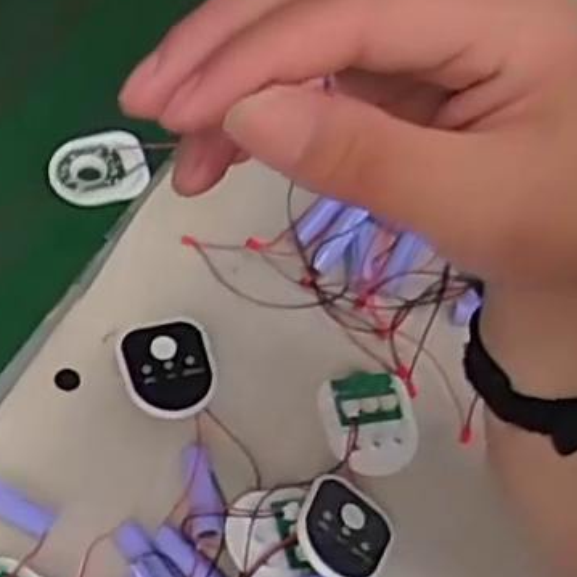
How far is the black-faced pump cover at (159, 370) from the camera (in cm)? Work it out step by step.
Opposite edges: (165, 321), (165, 420)
Physical size ≈ 5.2 cm
Apparent size = 420 − 321 = 99 px
Focal length ≈ 980 px
Distance = focal length × physical size ÷ apparent size = 980 × 5.2 ÷ 99 = 51.5 cm
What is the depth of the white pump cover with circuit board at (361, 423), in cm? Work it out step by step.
Opposite edges: (369, 370), (369, 477)
Physical size ≈ 5.6 cm
Apparent size = 477 − 370 = 107 px
Distance = focal length × physical size ÷ apparent size = 980 × 5.6 ÷ 107 = 51.3 cm
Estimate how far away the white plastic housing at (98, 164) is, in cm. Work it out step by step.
Opposite edges: (46, 169), (150, 169)
Physical size ≈ 6.3 cm
Apparent size = 150 − 46 = 104 px
Distance = focal length × physical size ÷ apparent size = 980 × 6.3 ÷ 104 = 59.4 cm
